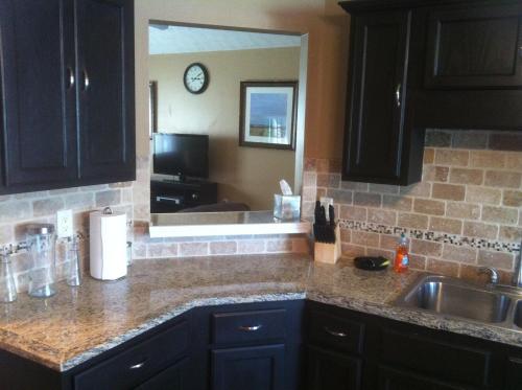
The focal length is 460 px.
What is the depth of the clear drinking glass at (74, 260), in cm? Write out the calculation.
Endpoints: (72, 236), (74, 286)
Actual size ≈ 22.1 cm
Apparent size = √((74 − 72)² + (286 − 236)²) = 50 px
Depth = focal length × actual size / apparent size = 460 × 22.1 / 50 = 203.3 cm
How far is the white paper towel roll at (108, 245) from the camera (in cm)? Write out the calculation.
Endpoints: (108, 210), (109, 280)
Actual size ≈ 31.7 cm
Apparent size = √((109 − 108)² + (280 − 210)²) = 70 px
Depth = focal length × actual size / apparent size = 460 × 31.7 / 70 = 208.3 cm
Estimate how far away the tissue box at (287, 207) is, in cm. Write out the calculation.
Endpoints: (273, 207), (300, 207)
Actual size ≈ 15.6 cm
Apparent size = 300 − 273 = 27 px
Depth = focal length × actual size / apparent size = 460 × 15.6 / 27 = 265.8 cm
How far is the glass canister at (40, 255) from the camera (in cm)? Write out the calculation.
Endpoints: (40, 223), (41, 297)
Actual size ≈ 31.1 cm
Apparent size = √((41 − 40)² + (297 − 223)²) = 74 px
Depth = focal length × actual size / apparent size = 460 × 31.1 / 74 = 193.3 cm
